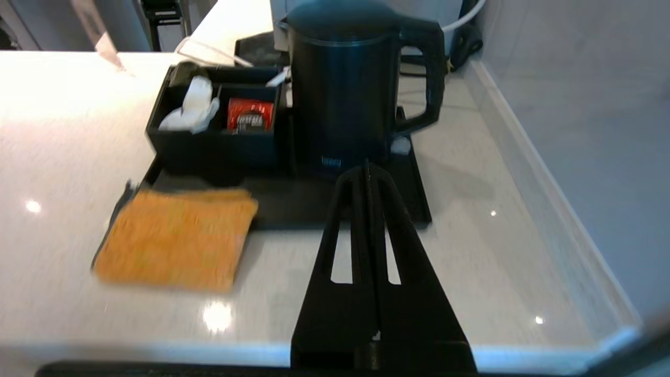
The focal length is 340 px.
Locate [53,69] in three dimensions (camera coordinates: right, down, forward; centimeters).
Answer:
(-57.2, -24.8, 67.1)

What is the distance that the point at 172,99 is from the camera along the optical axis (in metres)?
0.46

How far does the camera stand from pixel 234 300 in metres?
0.33

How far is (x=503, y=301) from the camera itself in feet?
1.10

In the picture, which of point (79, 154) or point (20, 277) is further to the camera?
point (79, 154)

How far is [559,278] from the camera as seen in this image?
0.35 meters

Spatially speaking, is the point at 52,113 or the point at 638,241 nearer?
the point at 638,241

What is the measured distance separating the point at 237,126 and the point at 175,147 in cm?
8.3

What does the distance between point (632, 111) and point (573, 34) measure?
129mm

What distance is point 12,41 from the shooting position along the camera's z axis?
1477 millimetres

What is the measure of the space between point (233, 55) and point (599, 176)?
0.68 metres

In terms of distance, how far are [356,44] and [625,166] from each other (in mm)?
270

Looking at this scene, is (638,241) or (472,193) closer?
(638,241)

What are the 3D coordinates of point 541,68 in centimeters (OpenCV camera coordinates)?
(26.3, -15.8, 42.3)

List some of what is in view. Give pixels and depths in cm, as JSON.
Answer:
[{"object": "handle", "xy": [431, 78], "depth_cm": 38.2}, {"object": "kettle", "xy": [345, 84], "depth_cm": 35.6}]

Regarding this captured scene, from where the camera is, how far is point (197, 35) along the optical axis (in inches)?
31.38

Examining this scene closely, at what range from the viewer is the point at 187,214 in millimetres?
372

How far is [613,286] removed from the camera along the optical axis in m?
0.30
